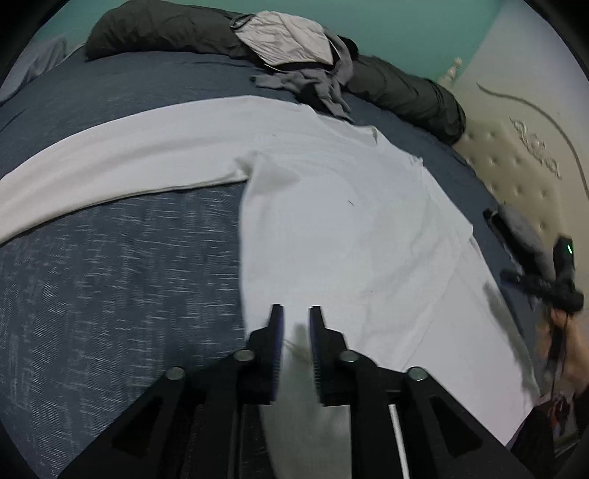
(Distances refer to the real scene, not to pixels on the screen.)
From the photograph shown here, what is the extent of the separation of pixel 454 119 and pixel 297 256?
3.888ft

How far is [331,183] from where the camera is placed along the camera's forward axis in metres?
0.26

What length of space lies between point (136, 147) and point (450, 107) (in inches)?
49.36

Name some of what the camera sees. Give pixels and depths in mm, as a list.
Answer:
- blue bedcover [111,276]: 117 mm
- white long-sleeved shirt [331,227]: 217 mm

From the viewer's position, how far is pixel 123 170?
15.3 centimetres

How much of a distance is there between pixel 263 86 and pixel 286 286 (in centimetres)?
48.9

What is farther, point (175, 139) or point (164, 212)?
point (175, 139)

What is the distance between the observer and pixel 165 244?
0.15m

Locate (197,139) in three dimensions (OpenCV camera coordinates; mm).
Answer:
(-107, -123, 211)

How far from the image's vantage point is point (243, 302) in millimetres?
152

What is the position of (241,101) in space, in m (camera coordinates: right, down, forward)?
(-0.084, -0.234, 0.293)

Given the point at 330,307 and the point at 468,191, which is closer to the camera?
the point at 330,307

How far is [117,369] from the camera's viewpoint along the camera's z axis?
9.1cm

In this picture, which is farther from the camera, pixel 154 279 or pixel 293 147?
pixel 293 147

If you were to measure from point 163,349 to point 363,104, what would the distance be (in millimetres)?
919

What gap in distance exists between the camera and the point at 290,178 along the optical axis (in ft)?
0.76

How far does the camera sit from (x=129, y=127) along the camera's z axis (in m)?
0.18

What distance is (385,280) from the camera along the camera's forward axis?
21.0 cm
